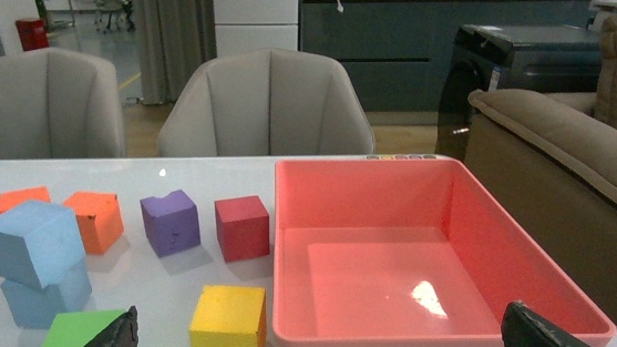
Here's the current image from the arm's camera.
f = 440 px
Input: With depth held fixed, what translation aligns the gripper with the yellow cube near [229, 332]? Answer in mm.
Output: left: 40 and down: 200
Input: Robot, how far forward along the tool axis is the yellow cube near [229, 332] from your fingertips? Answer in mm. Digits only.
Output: 200
